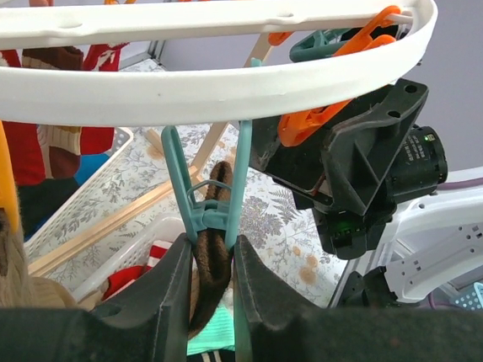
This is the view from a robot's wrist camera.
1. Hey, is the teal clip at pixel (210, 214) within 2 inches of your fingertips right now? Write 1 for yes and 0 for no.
1
